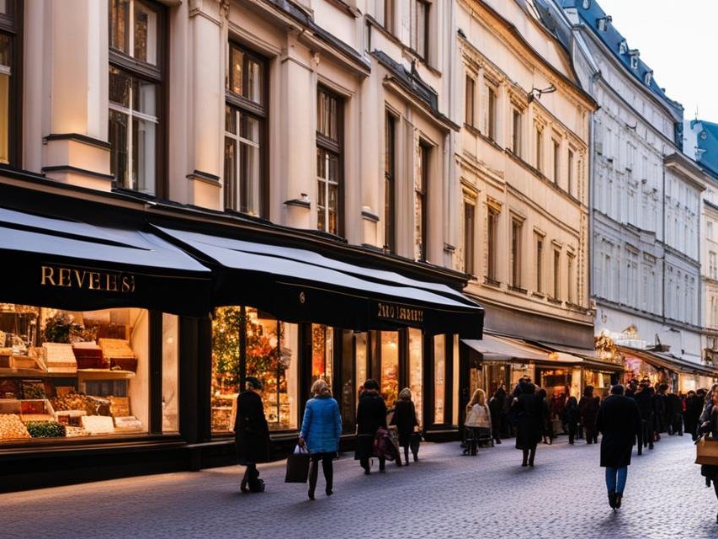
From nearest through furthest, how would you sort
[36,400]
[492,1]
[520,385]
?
1. [36,400]
2. [520,385]
3. [492,1]

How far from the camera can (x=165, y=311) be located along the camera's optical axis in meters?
17.5

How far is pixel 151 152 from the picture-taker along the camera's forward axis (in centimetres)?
2148

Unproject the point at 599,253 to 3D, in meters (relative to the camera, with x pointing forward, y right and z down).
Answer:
(58.54, 10.31, -0.67)

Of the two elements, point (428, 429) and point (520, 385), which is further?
point (428, 429)

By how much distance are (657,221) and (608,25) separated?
10590 mm

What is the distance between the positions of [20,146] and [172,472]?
549 centimetres

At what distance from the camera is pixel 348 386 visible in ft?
91.2

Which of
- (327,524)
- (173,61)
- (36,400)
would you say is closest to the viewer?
(327,524)

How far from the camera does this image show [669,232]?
247 feet

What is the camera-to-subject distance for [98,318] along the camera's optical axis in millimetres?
19506

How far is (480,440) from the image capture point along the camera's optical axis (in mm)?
30108

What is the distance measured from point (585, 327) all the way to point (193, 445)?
34739mm

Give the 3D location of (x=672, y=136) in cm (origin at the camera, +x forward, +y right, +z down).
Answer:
(7842, 1794, -765)

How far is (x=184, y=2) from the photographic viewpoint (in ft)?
71.2

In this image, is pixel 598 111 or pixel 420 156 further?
pixel 598 111

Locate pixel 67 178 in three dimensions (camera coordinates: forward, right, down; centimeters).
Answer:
(1814, -389, -122)

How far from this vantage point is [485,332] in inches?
1460

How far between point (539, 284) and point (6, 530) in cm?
3561

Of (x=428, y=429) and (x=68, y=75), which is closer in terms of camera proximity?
(x=68, y=75)

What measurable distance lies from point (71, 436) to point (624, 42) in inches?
2357

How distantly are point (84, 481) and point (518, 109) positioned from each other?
28.9 m

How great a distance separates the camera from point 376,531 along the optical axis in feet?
44.3
